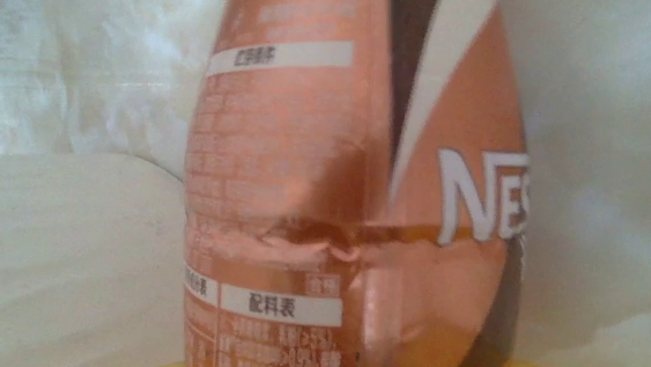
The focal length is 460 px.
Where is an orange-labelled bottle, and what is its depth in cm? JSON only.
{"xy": [345, 276], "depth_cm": 5.9}
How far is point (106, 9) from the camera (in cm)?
17.6
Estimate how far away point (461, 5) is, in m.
0.063
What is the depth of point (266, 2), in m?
0.065
